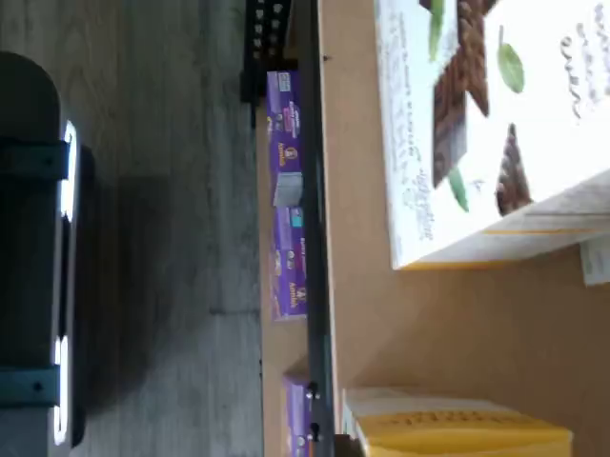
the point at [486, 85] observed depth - 6.2 in.
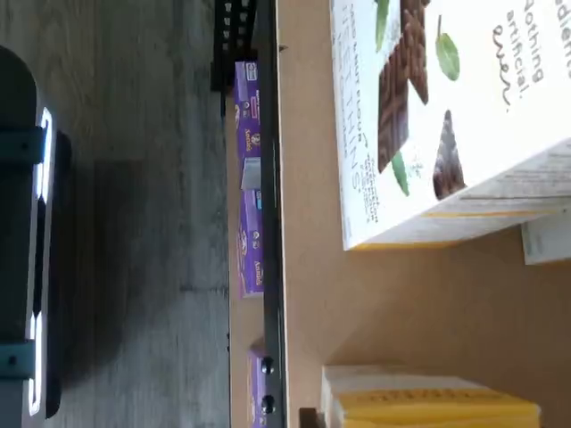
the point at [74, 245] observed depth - 36.6 in.
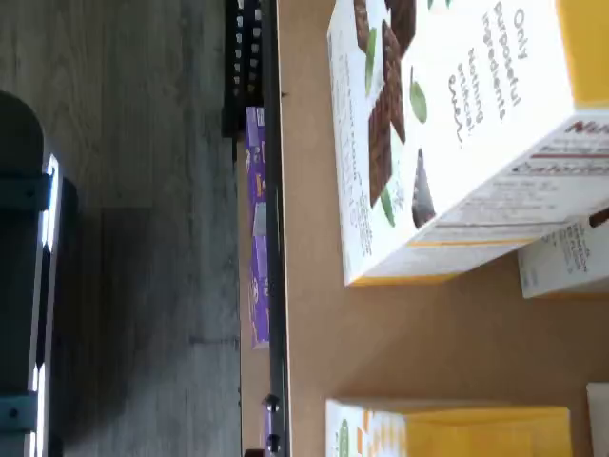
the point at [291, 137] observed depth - 11.8 in.
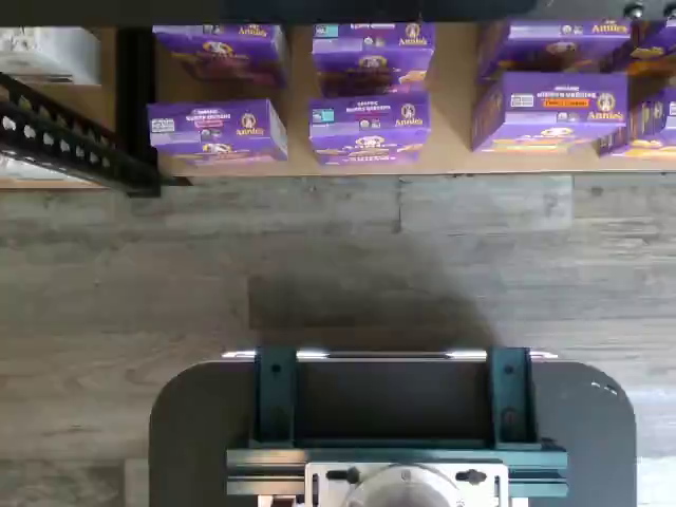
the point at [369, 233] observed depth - 39.1 in.
